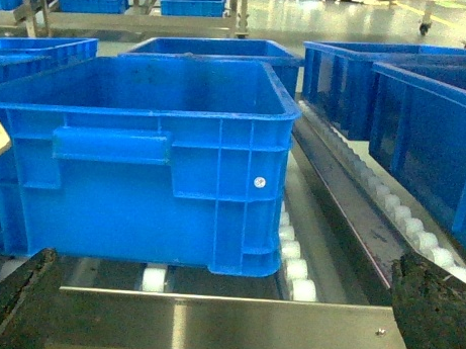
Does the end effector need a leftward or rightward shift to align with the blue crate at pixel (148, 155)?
left

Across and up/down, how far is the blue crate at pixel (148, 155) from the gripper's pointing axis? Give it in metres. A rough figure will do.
left by 0.04 m; down by 0.09 m

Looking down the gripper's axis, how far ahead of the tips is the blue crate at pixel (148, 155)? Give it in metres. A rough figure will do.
0.23 m

